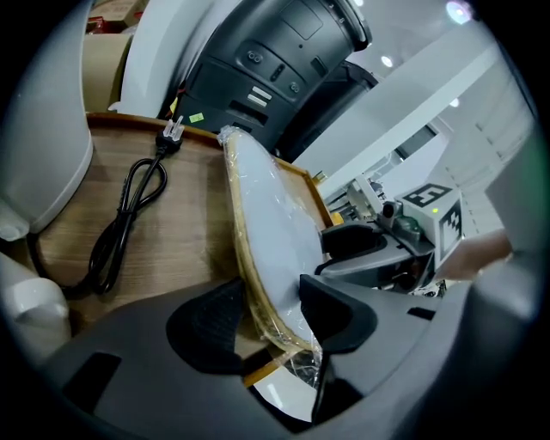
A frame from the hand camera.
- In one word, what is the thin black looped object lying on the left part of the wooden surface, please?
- Cable
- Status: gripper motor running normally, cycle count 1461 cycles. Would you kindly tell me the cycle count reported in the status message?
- The reported cycle count is 1461 cycles.
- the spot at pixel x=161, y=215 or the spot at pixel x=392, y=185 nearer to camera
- the spot at pixel x=161, y=215
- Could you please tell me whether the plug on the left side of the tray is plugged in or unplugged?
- The plug is unplugged, with its metal prongs exposed.
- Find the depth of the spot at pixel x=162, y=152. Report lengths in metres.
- 0.104m
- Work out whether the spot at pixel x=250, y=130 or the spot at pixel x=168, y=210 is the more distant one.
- the spot at pixel x=250, y=130
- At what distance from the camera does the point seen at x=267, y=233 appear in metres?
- 0.107m
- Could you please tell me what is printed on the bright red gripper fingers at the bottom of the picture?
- The gripper fingers are actually black rather than bright red, and I can't see any print on them.
